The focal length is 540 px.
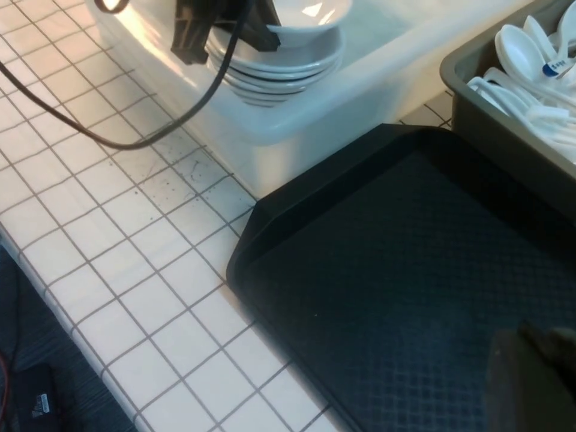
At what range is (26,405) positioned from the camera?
1144 millimetres

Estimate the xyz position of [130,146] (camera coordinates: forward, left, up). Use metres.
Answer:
(0.571, 0.161, 0.071)

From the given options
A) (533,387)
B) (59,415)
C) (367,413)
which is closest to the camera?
(533,387)

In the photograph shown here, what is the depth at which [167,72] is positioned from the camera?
0.45 m

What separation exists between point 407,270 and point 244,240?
0.15m

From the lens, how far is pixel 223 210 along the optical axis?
537 mm

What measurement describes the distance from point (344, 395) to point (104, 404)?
89.4cm

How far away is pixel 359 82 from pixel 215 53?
0.12m

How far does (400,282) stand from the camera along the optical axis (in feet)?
1.62

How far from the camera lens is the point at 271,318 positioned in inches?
18.57

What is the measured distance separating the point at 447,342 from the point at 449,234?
112 millimetres

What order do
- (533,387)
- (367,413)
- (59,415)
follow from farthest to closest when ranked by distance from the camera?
(59,415), (367,413), (533,387)

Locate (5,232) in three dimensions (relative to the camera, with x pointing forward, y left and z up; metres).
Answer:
(0.523, 0.260, -0.015)

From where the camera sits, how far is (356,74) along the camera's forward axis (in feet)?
1.45

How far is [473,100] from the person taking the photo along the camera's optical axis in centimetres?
51.3

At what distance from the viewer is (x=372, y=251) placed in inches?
20.19

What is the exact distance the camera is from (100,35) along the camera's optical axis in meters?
0.67

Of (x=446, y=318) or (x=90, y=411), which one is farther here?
(x=90, y=411)

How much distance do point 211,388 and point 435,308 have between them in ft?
0.68

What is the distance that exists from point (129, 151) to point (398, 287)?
0.31 metres

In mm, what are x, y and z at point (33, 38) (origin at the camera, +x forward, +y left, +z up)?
(667, 299, 209)

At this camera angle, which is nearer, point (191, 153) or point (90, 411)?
point (191, 153)
